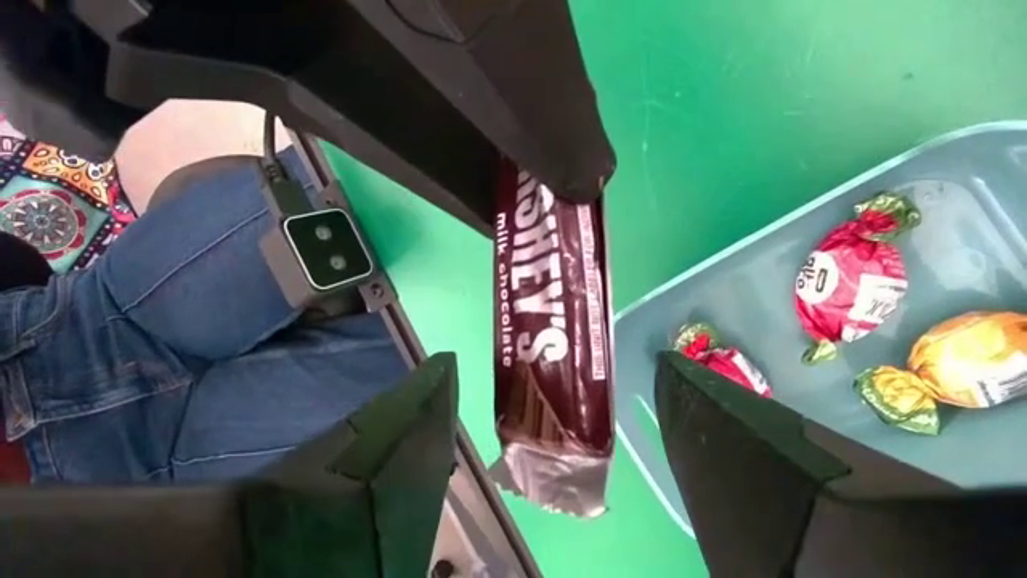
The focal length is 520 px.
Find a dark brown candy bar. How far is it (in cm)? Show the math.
Location: (554, 363)
Endpoints: (551, 507), (556, 197)
Size in pixels = sqrt((556 - 551)**2 + (507 - 197)**2) = 310 px
Physical size ~ 5.8 cm
Depth = focal length * physical size / size in pixels = 520 * 5.8 / 310 = 9.7 cm
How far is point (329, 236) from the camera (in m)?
0.284
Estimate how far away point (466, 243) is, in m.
0.280
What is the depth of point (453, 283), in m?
0.291
